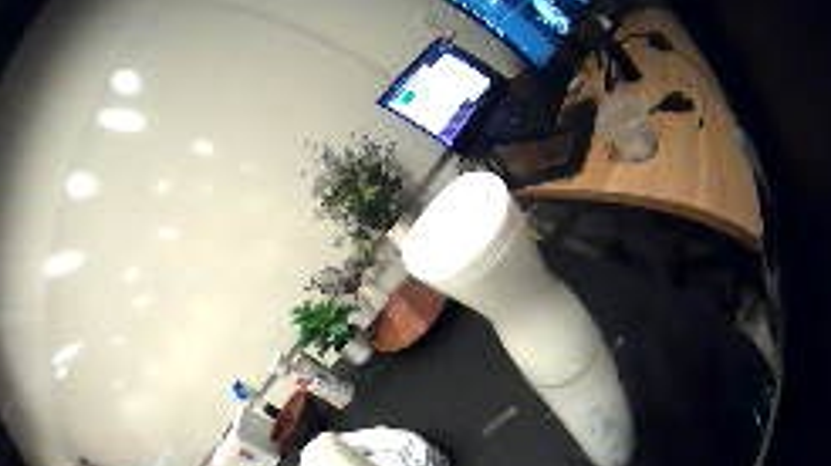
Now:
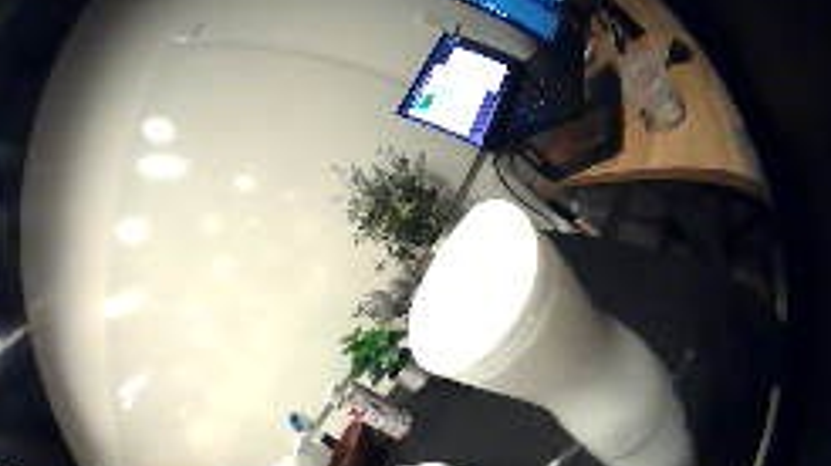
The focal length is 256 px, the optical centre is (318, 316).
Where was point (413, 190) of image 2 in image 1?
[378, 176]
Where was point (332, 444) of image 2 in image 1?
[275, 413]
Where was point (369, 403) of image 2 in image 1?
[315, 373]
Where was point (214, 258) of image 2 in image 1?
[168, 219]
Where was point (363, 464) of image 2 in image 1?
[305, 432]
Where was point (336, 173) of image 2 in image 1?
[307, 149]
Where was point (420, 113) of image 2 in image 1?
[398, 106]
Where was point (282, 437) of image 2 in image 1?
[224, 406]
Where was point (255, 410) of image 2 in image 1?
[197, 380]
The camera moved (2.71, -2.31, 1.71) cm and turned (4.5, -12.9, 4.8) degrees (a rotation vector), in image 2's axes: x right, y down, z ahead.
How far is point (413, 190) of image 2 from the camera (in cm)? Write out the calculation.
Same point in image 1: (378, 176)
Lens distortion: too large to triangulate
Estimated depth ~ 54.3 cm
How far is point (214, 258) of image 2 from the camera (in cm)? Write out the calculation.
Same point in image 1: (168, 219)
Lens distortion: too large to triangulate
Estimated depth ~ 93.3 cm
